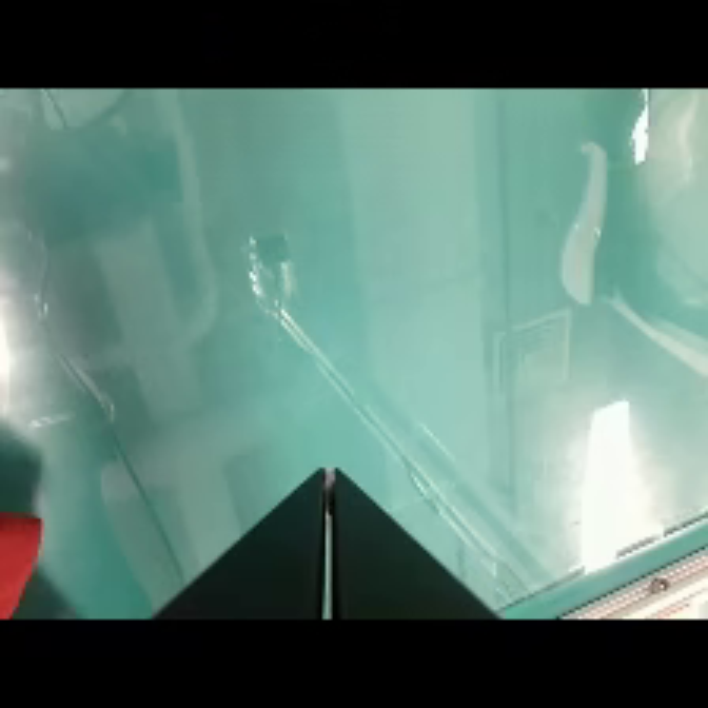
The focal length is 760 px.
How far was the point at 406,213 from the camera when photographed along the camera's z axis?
28.5 cm

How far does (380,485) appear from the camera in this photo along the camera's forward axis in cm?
34.3

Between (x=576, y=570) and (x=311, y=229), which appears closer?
(x=311, y=229)

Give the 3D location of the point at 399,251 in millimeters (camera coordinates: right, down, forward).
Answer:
(27, -44, 291)

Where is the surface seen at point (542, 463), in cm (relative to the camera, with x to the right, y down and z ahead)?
(10.4, 4.8, 37.4)

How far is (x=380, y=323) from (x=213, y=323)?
0.223ft

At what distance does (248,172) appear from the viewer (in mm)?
257

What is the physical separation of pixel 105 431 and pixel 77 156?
0.332ft

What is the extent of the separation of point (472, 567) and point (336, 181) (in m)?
0.22

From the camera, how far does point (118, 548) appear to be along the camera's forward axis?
309mm

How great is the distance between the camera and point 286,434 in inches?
12.27

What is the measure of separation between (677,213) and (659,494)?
165 millimetres

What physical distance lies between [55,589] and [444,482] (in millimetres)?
176

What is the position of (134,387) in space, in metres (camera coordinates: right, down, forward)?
(-0.072, 0.008, 0.278)

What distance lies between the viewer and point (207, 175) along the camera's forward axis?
0.25m

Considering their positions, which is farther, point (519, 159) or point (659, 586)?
point (659, 586)

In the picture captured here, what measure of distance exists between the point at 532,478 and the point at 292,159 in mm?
206

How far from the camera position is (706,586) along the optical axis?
47.2cm

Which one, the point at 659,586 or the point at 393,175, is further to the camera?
the point at 659,586

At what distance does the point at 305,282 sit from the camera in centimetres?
28.3

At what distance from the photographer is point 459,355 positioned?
1.067 feet
